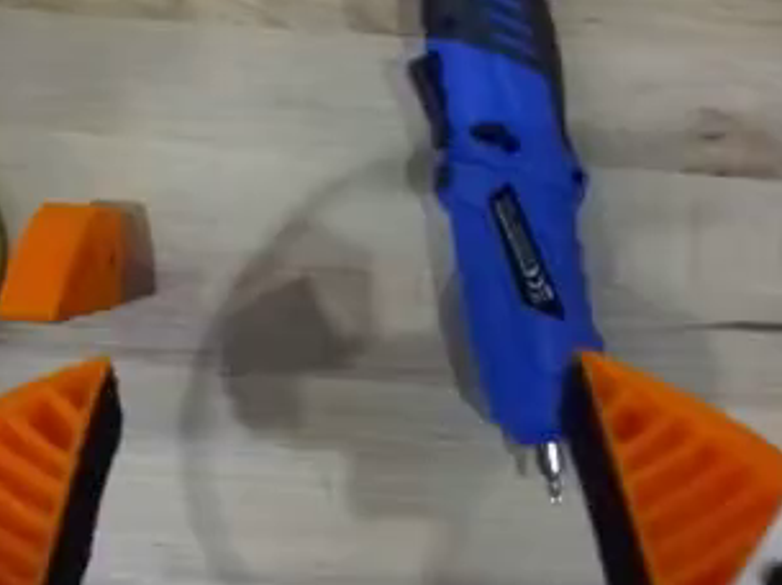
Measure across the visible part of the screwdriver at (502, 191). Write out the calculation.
True size: about 5.5 cm
Opposite edges: (439, 201), (586, 179)
Size in pixels = sqrt((586 - 439)^2 + (201 - 179)^2) = 149 px
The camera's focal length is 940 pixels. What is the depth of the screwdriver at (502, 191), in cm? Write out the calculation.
Depth = focal length * true size / size in pixels = 940 * 5.5 / 149 = 34.7 cm
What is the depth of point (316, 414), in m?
0.385
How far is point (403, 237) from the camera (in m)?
0.377
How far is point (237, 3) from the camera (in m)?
0.370
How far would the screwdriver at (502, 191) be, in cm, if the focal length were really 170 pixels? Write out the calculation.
Depth = focal length * true size / size in pixels = 170 * 5.5 / 149 = 6.3 cm
